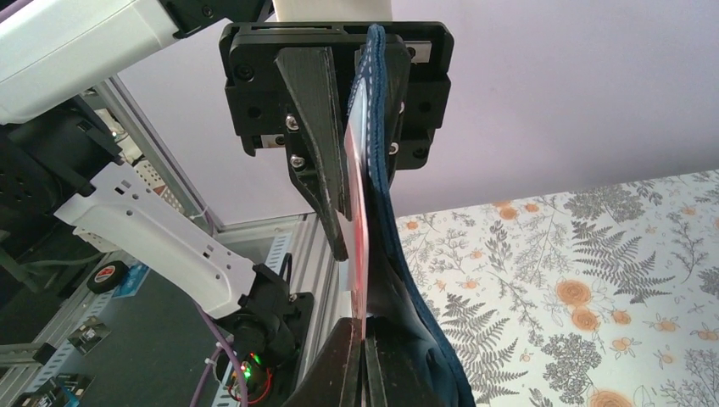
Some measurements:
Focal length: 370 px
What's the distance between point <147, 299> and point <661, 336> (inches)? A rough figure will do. 32
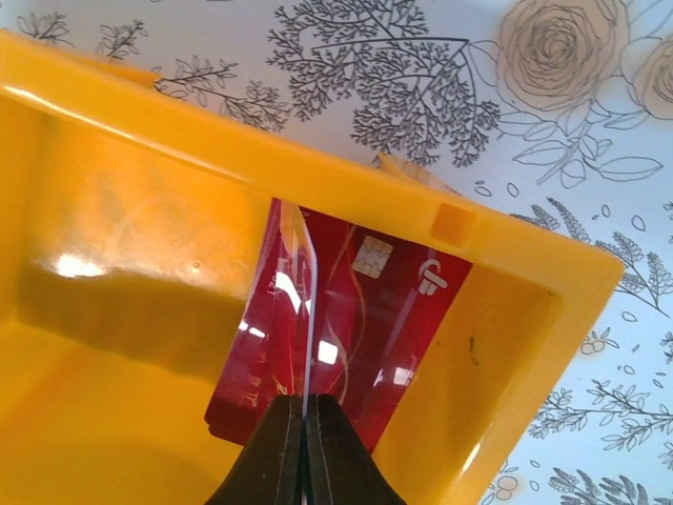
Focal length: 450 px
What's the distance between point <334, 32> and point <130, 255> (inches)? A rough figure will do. 4
